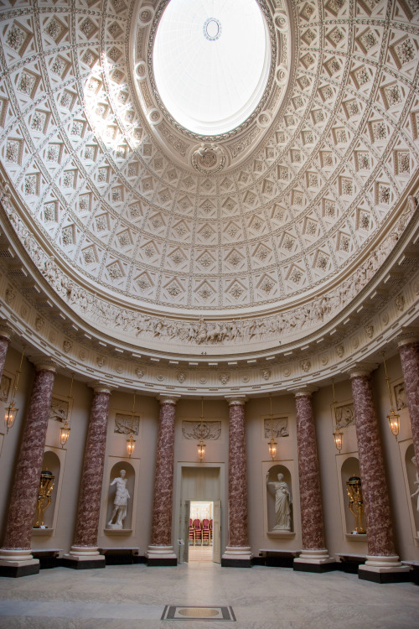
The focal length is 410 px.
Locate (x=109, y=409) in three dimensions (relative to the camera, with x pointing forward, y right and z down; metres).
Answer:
(20.91, -5.15, 4.89)

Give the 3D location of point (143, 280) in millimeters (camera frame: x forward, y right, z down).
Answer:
(23609, -3819, -1970)

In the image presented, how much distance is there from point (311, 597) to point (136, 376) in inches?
515

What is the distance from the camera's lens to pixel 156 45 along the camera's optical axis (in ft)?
72.2

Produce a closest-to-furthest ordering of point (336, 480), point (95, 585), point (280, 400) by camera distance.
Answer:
point (95, 585), point (336, 480), point (280, 400)

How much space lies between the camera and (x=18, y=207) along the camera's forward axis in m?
15.7

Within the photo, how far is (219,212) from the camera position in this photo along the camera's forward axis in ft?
81.0

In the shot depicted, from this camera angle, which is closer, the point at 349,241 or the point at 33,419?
the point at 33,419

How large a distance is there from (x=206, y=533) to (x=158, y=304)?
67.1 feet

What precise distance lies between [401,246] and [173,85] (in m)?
17.7

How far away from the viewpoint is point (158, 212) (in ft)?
78.3

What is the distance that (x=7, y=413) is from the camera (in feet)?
45.5

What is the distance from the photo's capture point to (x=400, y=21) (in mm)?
14062

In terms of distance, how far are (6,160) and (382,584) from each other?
19.8 meters

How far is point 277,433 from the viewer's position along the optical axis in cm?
2127

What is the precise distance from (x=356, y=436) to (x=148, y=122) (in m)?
18.6

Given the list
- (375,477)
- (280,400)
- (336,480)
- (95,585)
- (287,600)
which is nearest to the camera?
(287,600)

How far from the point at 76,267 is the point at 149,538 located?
13.8 metres

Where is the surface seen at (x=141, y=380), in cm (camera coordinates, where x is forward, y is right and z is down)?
(2128, -357, 344)

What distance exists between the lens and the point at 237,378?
72.1ft

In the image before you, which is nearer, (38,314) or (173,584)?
(173,584)

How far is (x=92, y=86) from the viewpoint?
18.7 meters

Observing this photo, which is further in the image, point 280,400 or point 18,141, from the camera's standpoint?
point 280,400
